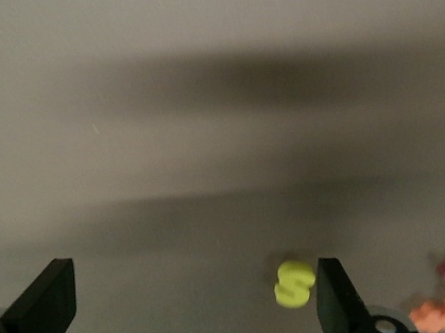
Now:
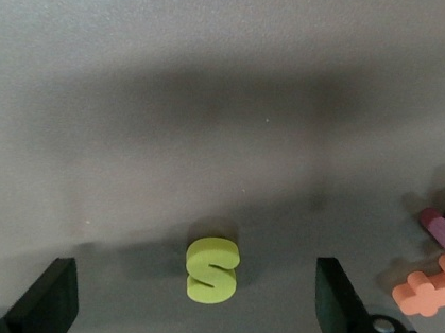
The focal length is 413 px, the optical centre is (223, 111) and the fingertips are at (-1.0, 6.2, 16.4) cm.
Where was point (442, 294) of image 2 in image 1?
[444, 319]
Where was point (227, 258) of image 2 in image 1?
[306, 279]
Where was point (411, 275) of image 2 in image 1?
[425, 303]
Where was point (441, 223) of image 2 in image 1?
out of view
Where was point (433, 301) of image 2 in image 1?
[438, 323]
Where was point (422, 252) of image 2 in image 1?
[436, 290]
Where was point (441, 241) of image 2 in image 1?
out of view
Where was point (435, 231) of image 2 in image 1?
out of view
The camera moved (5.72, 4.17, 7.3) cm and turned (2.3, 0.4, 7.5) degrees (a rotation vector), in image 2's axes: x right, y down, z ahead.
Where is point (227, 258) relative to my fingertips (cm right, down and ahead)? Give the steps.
In image 1: (306, 279)
Lens distortion: small
Corrected for the turn = (306, 279) rotated by (-2.3, -0.4, -7.5) degrees = (327, 286)
Parallax in x = 327 - 227 = 100 px
Pixels from centre = 327 - 223 = 104 px
Depth = (focal length · move right - pixels from centre · move ahead) / parallax = (413 · 5.72 - 104 · 7.3) / 100 = (2362.36 - 759.2) / 100 = 1603.16 / 100 = 16.0 cm
Right of the camera = (x - centre x) · depth / focal length = (227 - 223) · 16.0 / 413 = 0.2 cm
Down from the camera = (y - centre y) · depth / focal length = (258 - 111) · 16.0 / 413 = 5.7 cm
Offset = (right, down, depth) - fingertips = (0.2, 5.7, 16.0) - (-1.0, 6.2, 16.4) = (1.2, -0.5, -0.4) cm
If I closed now, would that point be between the fingertips? yes
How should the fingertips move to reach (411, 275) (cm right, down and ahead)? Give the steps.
In image 1: (425, 303)
Lens distortion: small
Corrected for the turn = (425, 303) rotated by (-2.3, -0.4, -7.5) degrees = (450, 294)
Parallax in x = 450 - 411 = 39 px
Pixels from centre = 450 - 223 = 227 px
Depth = (focal length · move right - pixels from centre · move ahead) / parallax = (413 · 5.72 - 227 · 7.3) / 39 = (2362.36 - 1657.1) / 39 = 705.26 / 39 = 18.1 cm
Right of the camera ≈ 8.4 cm
Down from the camera ≈ 7.3 cm
Offset = (right, down, depth) - fingertips = (8.4, 7.3, 18.1) - (-1.0, 6.2, 16.4) = (9.4, 1.1, 1.7) cm
If I closed now, would that point be between the fingertips? no
